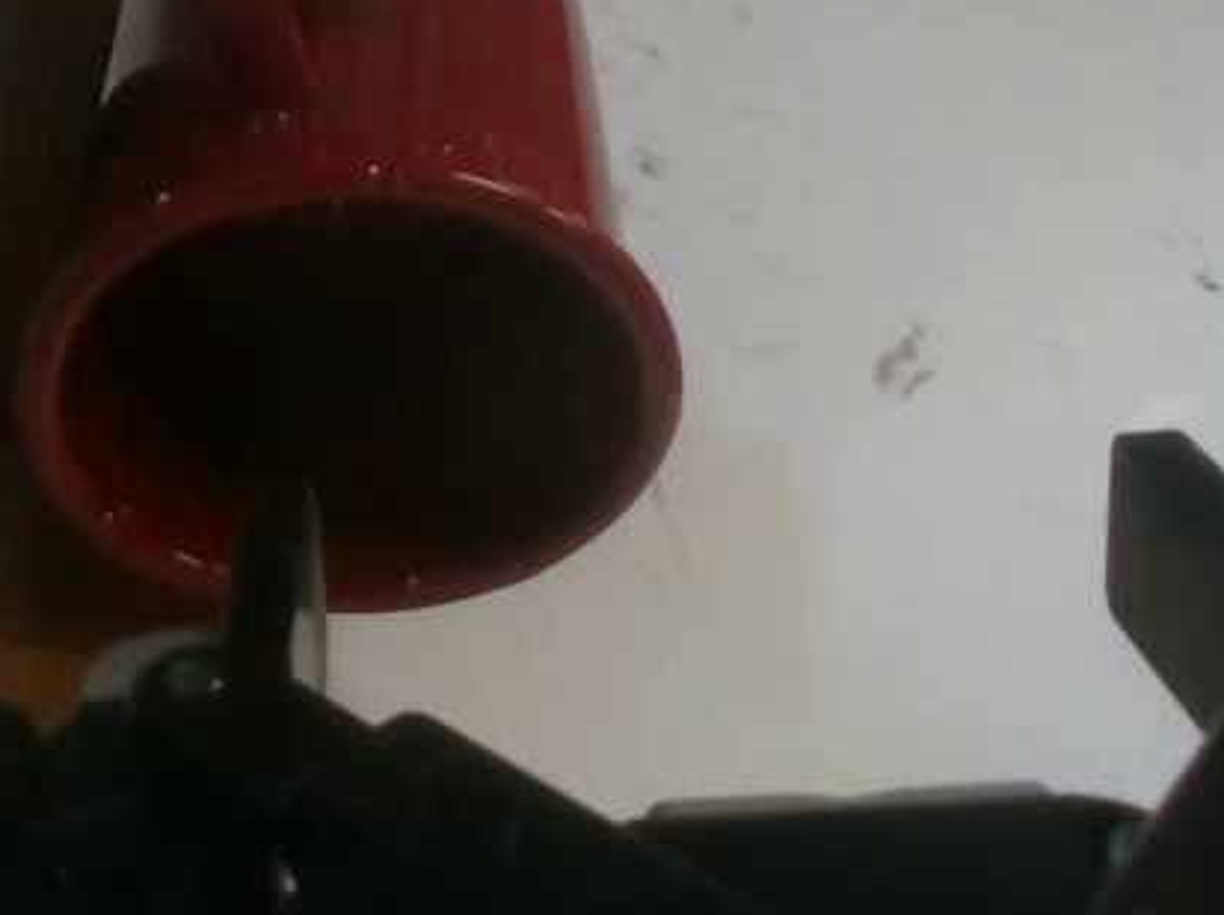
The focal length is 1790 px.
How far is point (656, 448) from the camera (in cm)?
27.4
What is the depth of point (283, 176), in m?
0.241
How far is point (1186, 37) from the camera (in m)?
0.540
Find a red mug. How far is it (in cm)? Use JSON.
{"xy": [348, 276], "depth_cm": 33.7}
